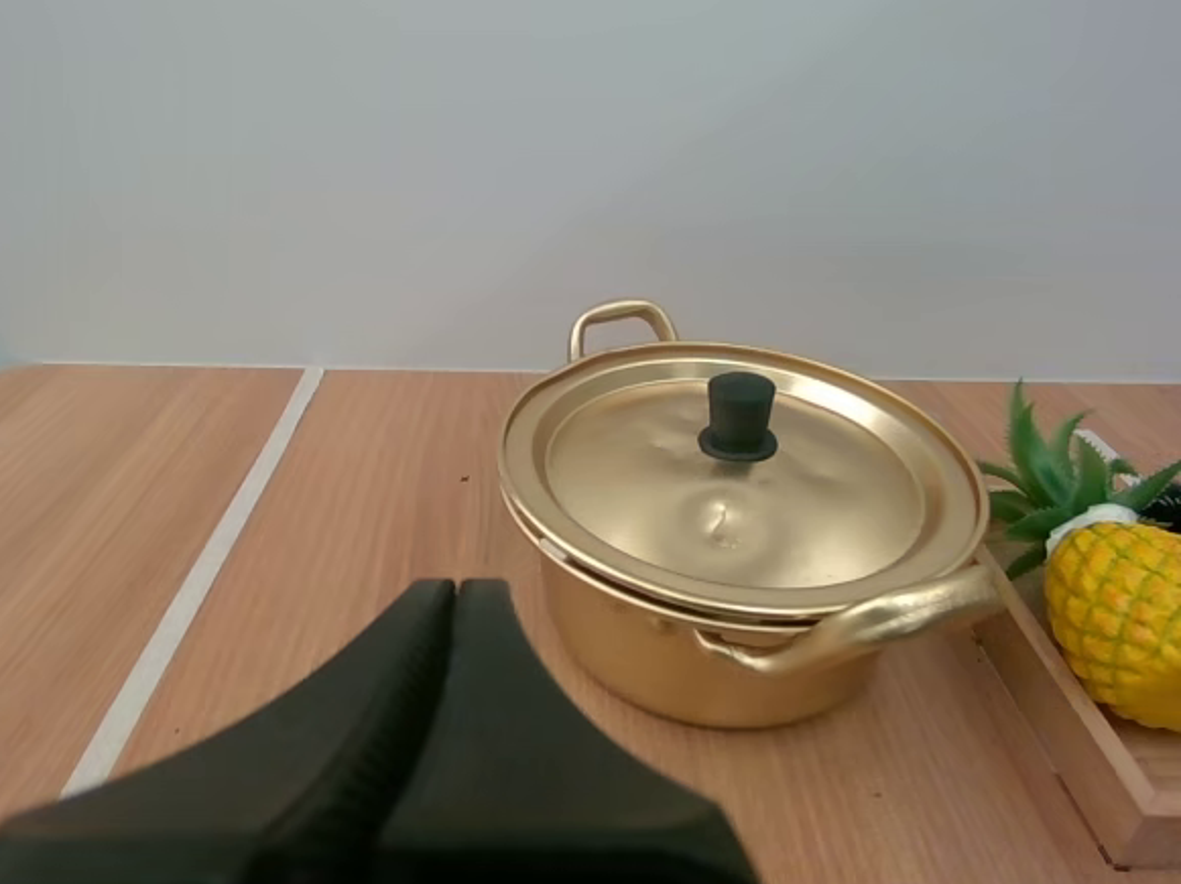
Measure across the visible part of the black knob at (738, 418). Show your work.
Physical span ≈ 3.1 cm
Edges: (738, 372), (738, 460)
Span in the image = 460 − 372 = 88 px
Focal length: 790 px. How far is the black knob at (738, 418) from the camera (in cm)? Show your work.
Depth = focal length × physical span ÷ span in the image = 790 × 3.1 ÷ 88 = 27.8 cm
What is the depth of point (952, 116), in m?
0.41
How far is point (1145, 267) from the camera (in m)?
0.46
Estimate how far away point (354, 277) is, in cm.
47.1
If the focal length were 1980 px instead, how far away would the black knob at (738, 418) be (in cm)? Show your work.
Depth = focal length × physical span ÷ span in the image = 1980 × 3.1 ÷ 88 = 69.8 cm
